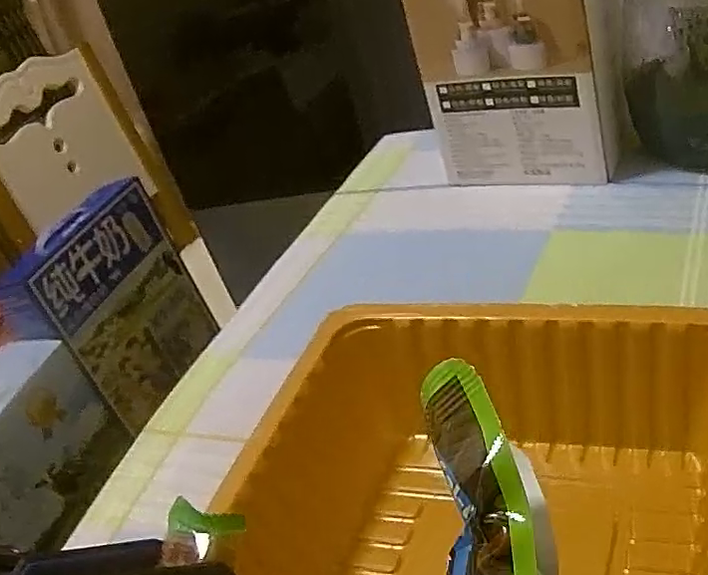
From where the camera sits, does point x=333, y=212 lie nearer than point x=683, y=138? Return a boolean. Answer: false
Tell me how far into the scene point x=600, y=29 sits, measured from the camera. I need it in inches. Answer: around 19.6 inches
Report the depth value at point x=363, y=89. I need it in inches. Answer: around 33.0 inches
